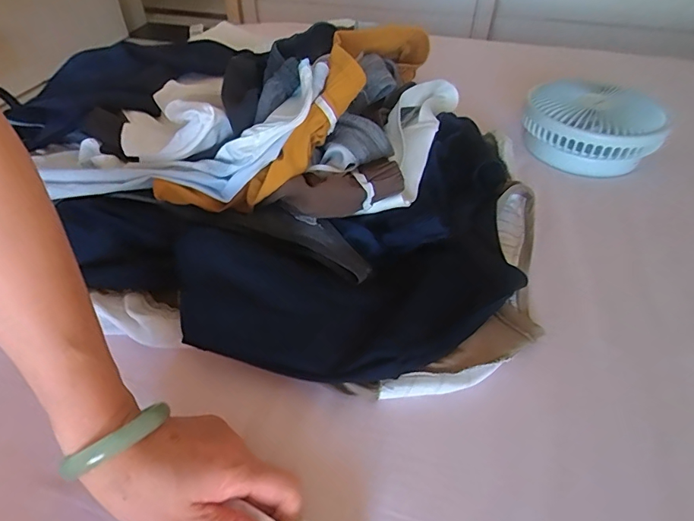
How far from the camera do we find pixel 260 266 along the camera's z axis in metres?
0.376

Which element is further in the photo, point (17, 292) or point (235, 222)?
point (235, 222)

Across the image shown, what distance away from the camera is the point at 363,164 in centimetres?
44.7

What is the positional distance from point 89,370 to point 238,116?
283mm

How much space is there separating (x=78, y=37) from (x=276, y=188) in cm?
205.3

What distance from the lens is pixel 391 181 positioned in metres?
0.422

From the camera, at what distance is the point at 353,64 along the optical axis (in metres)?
0.437

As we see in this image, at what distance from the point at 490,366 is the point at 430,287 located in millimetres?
89

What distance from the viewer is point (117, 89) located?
22.87 inches

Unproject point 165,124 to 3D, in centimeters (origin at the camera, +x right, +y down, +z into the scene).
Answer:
(-23.5, -17.5, 57.6)

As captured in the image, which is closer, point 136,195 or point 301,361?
point 301,361

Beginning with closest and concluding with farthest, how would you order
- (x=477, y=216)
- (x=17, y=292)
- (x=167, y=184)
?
(x=17, y=292) < (x=167, y=184) < (x=477, y=216)

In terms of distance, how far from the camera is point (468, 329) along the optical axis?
15.09 inches

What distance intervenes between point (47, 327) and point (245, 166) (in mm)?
228

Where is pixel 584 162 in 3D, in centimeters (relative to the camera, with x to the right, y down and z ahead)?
(31.7, -13.1, 59.4)

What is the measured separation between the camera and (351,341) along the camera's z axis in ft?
1.169

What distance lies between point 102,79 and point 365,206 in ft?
1.396

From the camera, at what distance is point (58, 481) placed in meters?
0.313

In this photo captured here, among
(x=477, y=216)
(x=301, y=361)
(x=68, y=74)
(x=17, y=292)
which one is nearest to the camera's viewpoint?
(x=17, y=292)

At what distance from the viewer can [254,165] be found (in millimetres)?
427

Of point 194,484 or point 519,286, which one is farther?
point 519,286

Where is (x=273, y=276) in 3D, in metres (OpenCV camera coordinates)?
(-0.061, 0.014, 0.372)

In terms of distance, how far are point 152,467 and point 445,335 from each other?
0.770ft
